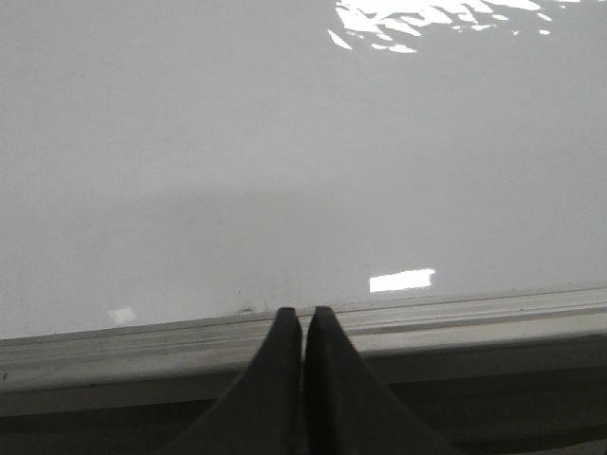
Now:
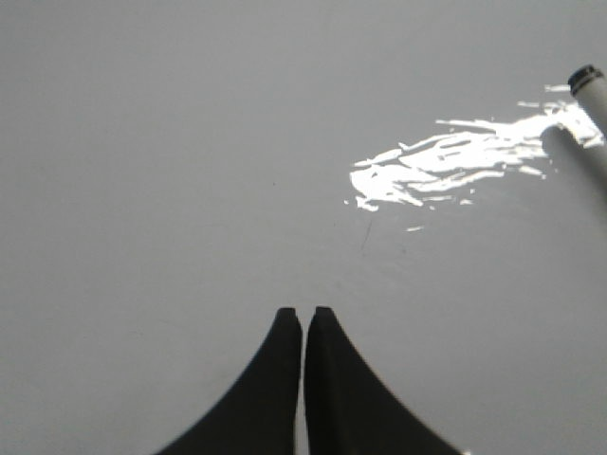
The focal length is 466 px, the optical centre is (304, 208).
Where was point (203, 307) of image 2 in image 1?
[163, 56]
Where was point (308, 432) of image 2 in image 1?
on the gripper
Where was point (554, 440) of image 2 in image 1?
[543, 232]
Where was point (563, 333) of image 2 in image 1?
[583, 123]
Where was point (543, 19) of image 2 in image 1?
out of view
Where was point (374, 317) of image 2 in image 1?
[369, 88]
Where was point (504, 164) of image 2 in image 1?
out of view
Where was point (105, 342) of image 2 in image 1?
[43, 85]
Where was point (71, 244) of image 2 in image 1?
out of view
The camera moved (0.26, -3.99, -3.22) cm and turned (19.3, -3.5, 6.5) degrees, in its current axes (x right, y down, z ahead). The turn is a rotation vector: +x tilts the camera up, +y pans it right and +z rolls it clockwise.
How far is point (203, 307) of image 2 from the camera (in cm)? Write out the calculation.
Match in image 1: (163, 56)
Lens distortion: small
With the camera's turn undone = (163, 56) rotated by (-19.3, 3.5, -6.5) degrees = (193, 233)
Shift in y = 233 - 307 = -74 px
Pixels from centre = 233 - 208 = 25 px
Depth = (focal length · move down - pixels from centre · move ahead) / shift = (466 · (-3.99) - 25 · (-3.22)) / (-74) = (-1859.34 - (-80.5)) / (-74) = -1778.84 / (-74) = 24.0 cm
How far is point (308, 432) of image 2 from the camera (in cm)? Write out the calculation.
Match in image 1: it moves with the camera, so can't triangulate
Depth ≈ 10.0 cm
